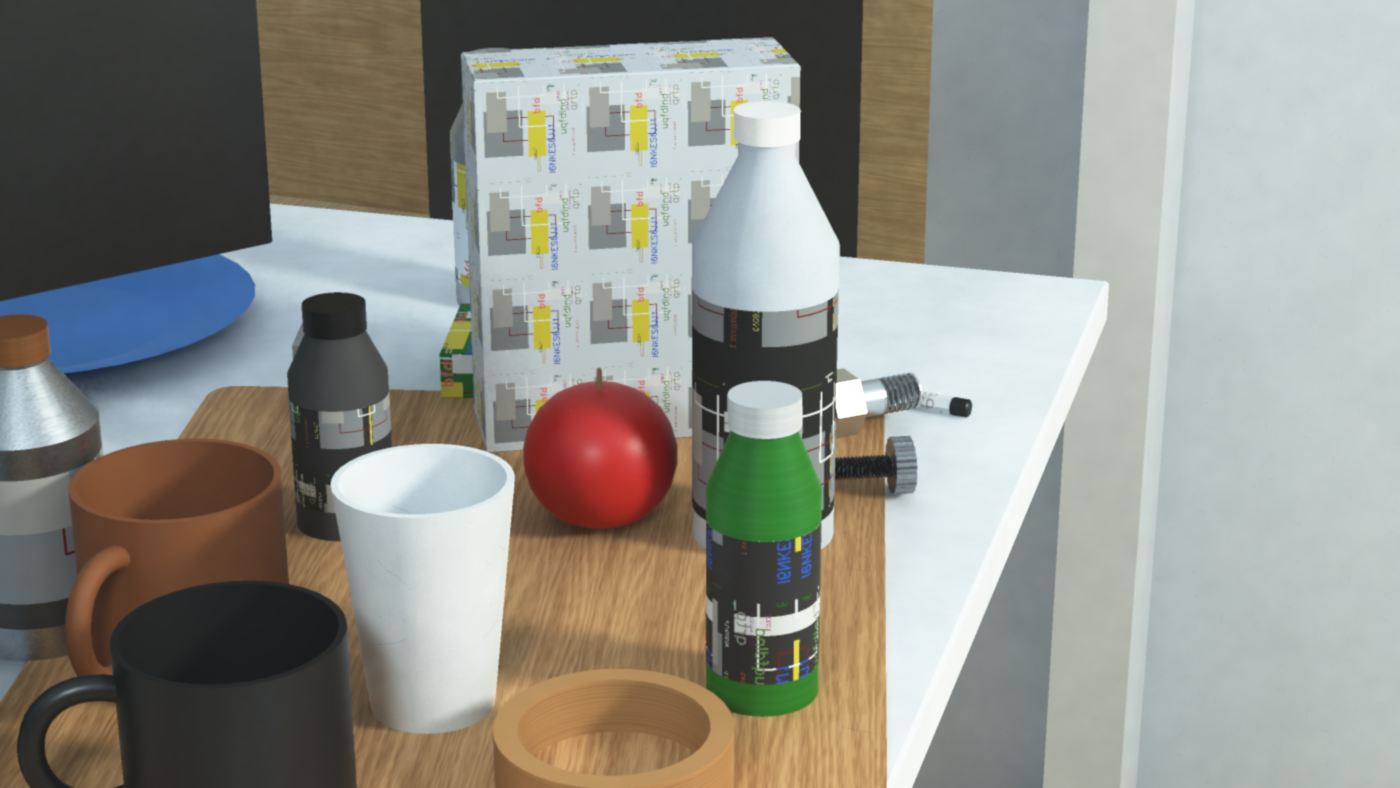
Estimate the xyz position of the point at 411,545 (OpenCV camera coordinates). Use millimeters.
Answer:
(-113, 59, 970)

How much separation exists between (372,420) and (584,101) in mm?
193

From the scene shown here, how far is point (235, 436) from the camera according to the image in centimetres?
130.4

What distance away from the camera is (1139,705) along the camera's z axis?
2391 mm

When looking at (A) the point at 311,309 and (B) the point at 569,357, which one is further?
(B) the point at 569,357

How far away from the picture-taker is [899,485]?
1.221 m

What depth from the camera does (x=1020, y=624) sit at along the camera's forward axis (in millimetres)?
2429

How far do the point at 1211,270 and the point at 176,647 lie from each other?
4.816ft

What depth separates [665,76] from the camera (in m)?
1.226

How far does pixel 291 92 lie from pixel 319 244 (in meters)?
2.876

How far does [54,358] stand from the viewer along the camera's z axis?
4.608 ft

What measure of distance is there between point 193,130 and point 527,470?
0.809 feet

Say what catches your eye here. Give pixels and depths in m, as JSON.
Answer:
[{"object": "bottle", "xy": [763, 557], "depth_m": 0.998}]

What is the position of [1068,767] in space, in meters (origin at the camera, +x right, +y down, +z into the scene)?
(0.340, 0.344, 2.283)

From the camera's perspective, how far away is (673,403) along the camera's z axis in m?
1.292

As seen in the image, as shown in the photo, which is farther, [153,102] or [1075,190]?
[1075,190]

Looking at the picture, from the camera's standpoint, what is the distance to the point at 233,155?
1.257 m

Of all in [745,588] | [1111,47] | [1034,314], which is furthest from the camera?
[1111,47]
